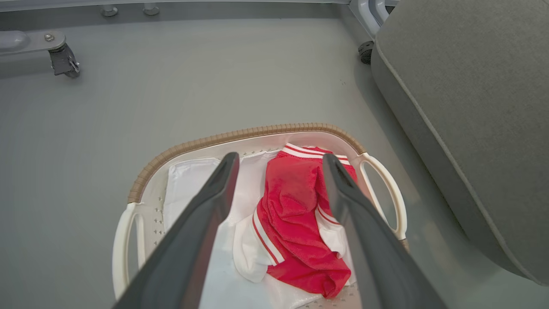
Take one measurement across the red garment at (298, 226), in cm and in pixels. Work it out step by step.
True span ~ 19.6 cm
Edges: (285, 147), (309, 292)
Span in pixels = sqrt((309 - 285)**2 + (292 - 147)**2) = 147 px
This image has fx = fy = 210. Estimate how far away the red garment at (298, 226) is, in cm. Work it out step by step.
Distance = focal length * true span / span in pixels = 210 * 19.6 / 147 = 28.0 cm
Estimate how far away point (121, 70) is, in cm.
43.1
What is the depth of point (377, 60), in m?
0.478
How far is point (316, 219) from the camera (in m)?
0.286
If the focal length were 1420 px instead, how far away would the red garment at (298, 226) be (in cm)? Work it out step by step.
Distance = focal length * true span / span in pixels = 1420 * 19.6 / 147 = 189.3 cm
